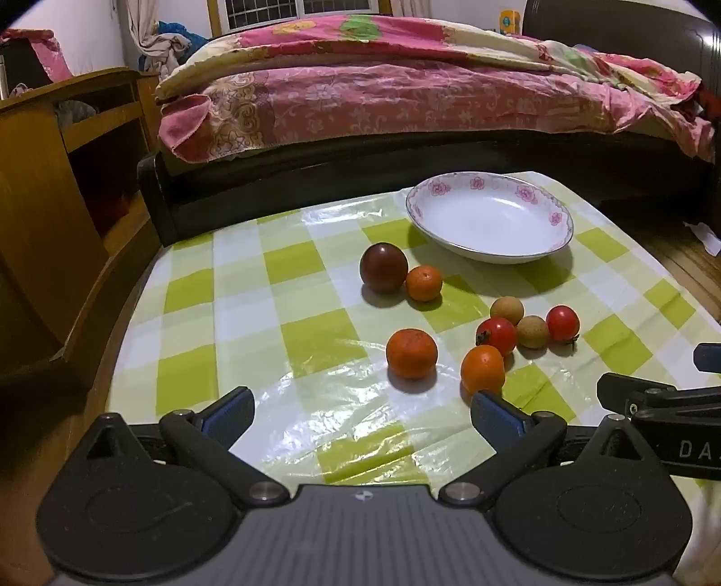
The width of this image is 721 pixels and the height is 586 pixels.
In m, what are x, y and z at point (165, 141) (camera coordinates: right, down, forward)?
(-0.237, -0.204, 0.314)

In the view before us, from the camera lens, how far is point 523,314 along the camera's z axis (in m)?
0.239

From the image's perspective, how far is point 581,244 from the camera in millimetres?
321

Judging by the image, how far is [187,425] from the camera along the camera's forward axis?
0.267ft

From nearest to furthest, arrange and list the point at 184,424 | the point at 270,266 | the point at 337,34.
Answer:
the point at 184,424 < the point at 270,266 < the point at 337,34

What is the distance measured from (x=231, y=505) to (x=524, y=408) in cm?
19.8

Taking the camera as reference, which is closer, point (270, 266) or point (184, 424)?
point (184, 424)

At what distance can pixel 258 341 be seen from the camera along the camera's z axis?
25.5cm

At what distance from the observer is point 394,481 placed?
17.3cm

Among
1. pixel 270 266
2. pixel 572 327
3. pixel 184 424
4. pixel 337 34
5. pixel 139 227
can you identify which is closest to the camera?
pixel 184 424

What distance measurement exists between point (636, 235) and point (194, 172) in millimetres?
1165

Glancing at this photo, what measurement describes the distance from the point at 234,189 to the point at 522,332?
0.348 meters

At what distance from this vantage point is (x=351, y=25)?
392 millimetres

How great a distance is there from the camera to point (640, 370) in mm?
198

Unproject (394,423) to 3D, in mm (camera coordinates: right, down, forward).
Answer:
(20, 70, 200)

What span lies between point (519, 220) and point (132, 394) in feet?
1.396

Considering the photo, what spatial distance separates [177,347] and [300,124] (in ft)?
0.960

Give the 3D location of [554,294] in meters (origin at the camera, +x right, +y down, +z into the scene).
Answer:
(0.176, -0.016, 0.271)

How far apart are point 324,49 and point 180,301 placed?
14.38 inches

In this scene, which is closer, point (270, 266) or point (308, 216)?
point (270, 266)

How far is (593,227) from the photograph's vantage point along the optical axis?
34.1 centimetres

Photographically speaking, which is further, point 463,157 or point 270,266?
point 463,157

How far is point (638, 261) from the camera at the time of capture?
0.287 meters
